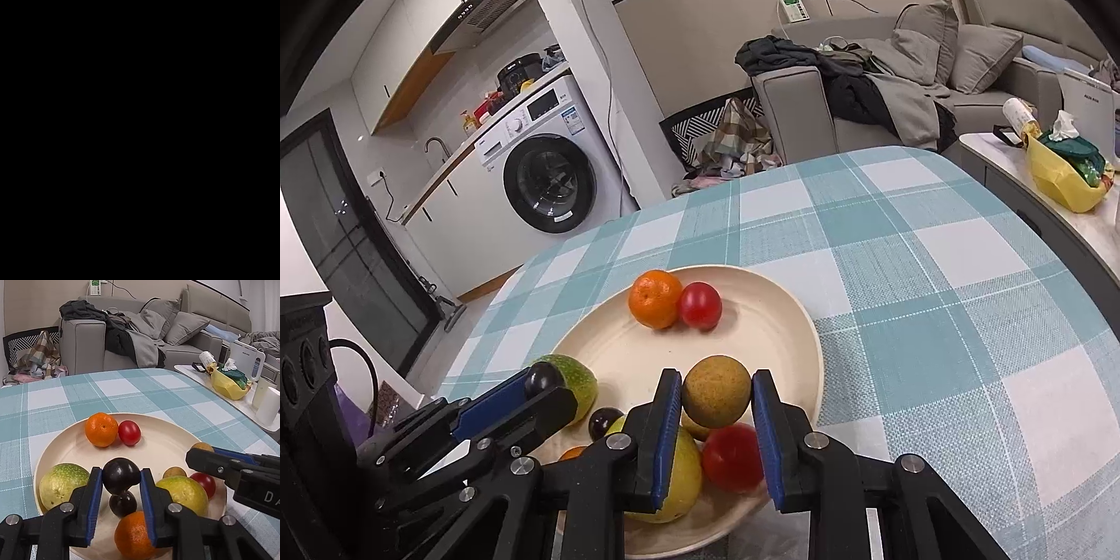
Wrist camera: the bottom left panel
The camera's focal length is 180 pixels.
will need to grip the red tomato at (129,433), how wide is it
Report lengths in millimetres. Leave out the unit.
37
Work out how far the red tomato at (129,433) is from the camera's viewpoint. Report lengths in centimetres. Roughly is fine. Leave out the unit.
25
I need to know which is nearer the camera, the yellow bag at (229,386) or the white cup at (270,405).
white cup
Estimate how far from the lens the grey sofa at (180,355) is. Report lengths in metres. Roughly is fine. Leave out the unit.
1.45
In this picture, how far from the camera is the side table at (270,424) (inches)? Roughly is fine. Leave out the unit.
22
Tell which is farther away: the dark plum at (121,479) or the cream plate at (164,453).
cream plate
